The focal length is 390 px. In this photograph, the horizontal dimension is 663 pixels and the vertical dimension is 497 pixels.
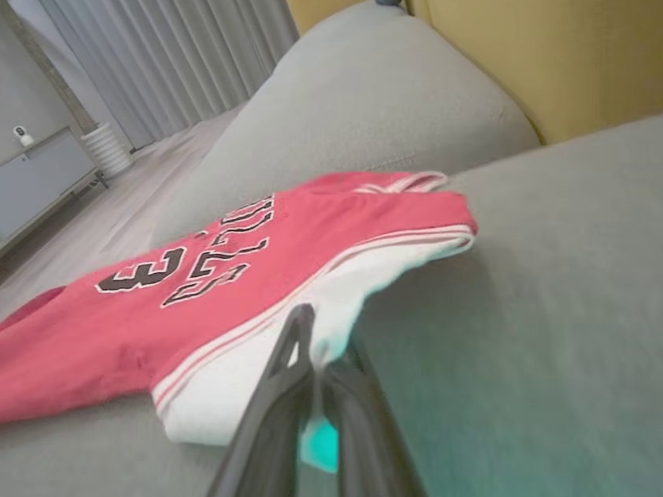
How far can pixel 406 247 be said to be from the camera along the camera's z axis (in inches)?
6.31

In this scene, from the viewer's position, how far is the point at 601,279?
0.530 ft

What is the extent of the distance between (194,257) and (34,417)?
14.1cm

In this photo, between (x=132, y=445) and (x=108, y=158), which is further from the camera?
(x=108, y=158)

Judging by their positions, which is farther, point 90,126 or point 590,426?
point 90,126

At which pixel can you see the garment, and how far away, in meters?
[218, 302], 0.211 meters

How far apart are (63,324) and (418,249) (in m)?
0.269

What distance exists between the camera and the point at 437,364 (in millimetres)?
155

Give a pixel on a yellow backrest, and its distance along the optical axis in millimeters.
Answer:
(600, 40), 360 millimeters

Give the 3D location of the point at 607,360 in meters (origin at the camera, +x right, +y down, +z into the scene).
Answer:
(0.094, 0.038, 0.132)

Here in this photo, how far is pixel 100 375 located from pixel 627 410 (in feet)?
0.778

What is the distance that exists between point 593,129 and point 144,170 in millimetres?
3076

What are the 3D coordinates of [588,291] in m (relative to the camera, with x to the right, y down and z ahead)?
(0.103, 0.018, 0.159)

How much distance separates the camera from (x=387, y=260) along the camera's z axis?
15.2 centimetres

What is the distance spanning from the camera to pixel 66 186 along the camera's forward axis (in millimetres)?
2611

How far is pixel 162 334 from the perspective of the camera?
20.2 centimetres

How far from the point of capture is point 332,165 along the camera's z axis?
0.500 m

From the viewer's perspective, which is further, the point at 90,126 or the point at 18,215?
the point at 90,126

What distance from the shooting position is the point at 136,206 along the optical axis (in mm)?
2178
